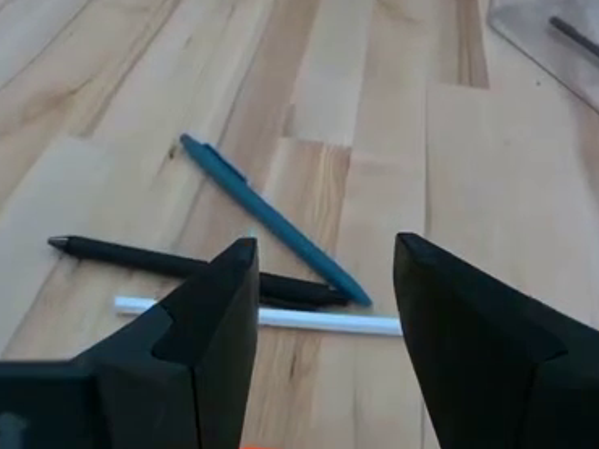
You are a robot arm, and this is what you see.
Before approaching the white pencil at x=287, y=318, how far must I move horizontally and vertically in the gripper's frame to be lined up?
left by 0.5 cm, then down by 8.7 cm
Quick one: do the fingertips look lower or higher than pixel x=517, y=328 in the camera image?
higher
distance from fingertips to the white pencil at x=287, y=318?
13.1 cm
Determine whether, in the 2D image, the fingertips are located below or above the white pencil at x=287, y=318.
above
